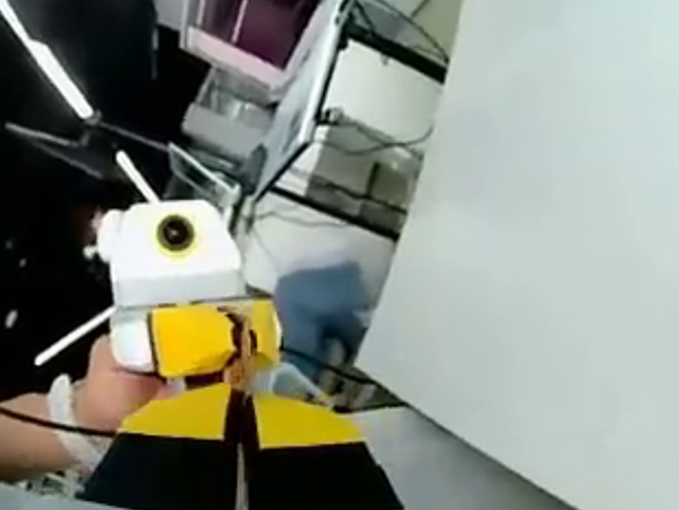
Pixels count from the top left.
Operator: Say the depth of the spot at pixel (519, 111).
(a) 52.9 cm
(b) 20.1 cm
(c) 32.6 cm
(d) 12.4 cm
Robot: (c)
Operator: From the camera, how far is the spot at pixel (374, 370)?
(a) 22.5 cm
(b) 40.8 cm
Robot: (b)
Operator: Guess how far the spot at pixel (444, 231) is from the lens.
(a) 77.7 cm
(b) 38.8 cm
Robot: (b)
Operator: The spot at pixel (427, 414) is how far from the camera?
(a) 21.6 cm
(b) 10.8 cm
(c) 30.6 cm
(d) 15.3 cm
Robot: (c)
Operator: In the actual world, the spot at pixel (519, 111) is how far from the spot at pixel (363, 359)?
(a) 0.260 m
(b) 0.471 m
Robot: (a)
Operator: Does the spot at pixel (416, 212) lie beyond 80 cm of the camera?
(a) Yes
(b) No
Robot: (b)
